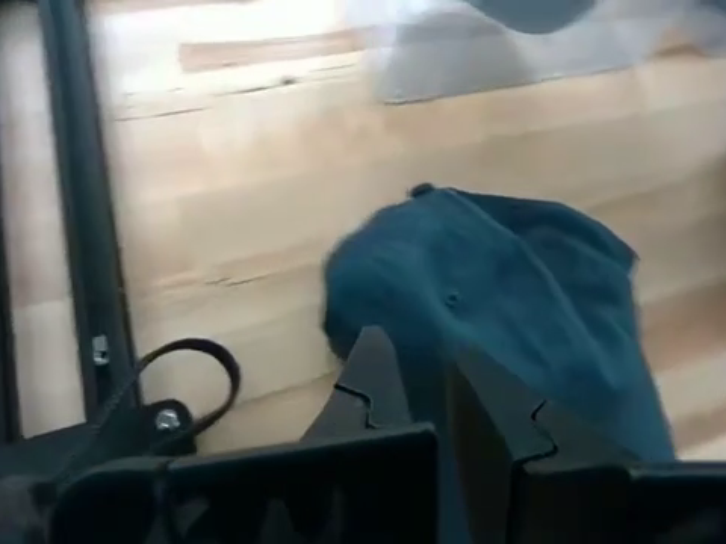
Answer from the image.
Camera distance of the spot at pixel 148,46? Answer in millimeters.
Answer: 339 mm
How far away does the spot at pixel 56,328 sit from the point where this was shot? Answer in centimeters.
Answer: 27.1 cm
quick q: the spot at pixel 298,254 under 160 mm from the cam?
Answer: nope
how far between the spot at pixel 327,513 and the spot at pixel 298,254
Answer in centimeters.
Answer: 26.3 cm
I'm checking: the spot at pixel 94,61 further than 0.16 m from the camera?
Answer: yep
